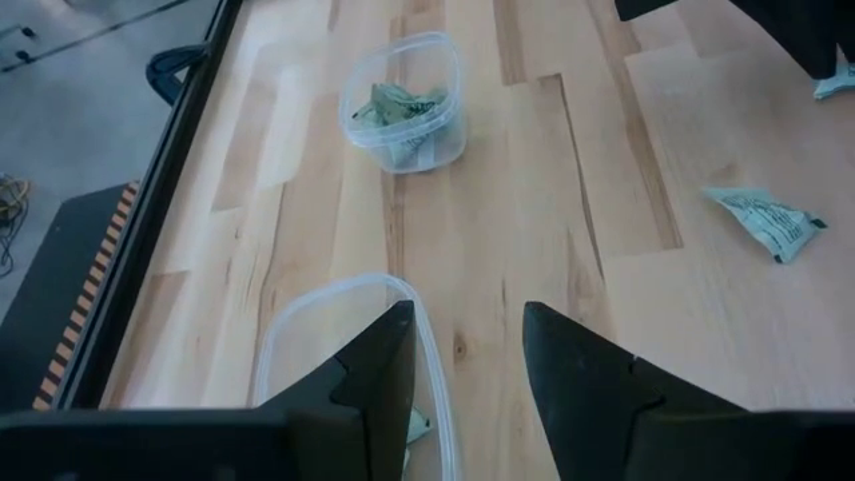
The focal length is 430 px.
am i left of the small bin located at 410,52 no
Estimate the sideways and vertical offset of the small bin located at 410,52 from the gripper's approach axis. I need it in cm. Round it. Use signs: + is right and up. [-3, 9]
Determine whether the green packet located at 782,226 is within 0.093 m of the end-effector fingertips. no
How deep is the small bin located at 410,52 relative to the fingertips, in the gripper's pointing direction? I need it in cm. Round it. 32
